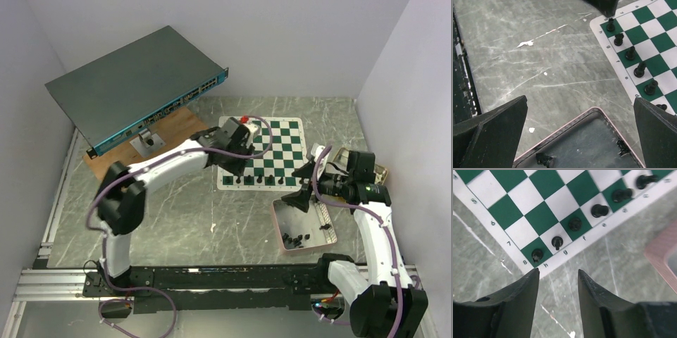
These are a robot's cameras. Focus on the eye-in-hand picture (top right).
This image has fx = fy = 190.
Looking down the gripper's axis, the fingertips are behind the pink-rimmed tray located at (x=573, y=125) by 6.5cm.
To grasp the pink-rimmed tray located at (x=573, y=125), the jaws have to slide left.
